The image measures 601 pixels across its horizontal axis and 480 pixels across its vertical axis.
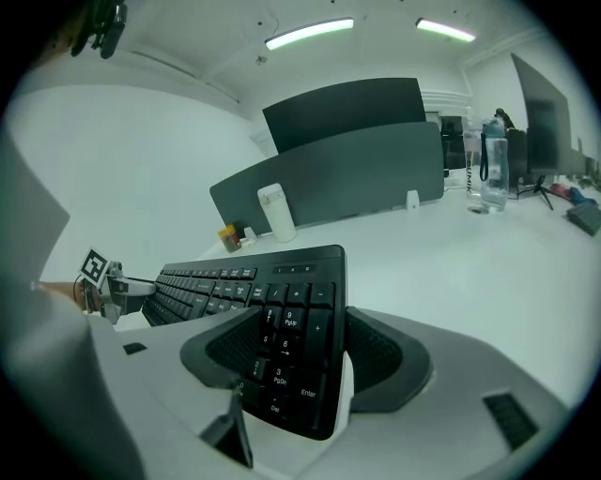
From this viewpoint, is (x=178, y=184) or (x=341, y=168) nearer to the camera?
(x=341, y=168)

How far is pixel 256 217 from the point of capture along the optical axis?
0.487 meters

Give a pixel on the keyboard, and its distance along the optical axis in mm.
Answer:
[235,287], 120 mm

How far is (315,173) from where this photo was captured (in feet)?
1.252

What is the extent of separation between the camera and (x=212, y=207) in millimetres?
1340

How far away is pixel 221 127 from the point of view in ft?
5.217

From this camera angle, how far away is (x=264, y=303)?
107 mm

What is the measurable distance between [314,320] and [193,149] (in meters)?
1.868

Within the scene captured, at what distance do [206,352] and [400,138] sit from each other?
50.3 centimetres

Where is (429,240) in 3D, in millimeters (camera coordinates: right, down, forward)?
(255, 5, 226)

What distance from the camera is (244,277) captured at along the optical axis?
4.81 inches

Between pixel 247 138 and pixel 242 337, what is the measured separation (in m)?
3.062

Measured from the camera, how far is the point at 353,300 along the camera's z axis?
187mm

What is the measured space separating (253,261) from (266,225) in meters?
0.382

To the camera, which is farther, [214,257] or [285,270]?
[214,257]

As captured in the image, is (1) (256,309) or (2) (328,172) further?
(2) (328,172)

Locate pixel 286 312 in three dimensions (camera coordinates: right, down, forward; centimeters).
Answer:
(-1.1, 5.6, 9.9)

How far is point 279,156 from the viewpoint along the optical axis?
1.229ft
